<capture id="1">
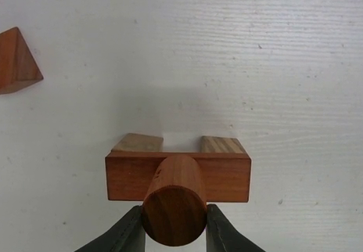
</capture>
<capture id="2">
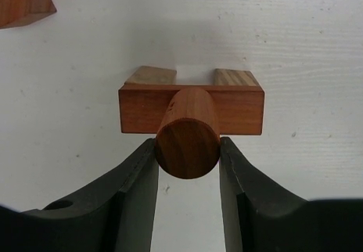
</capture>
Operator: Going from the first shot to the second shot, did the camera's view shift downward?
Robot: yes
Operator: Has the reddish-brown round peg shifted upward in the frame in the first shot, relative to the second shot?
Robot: no
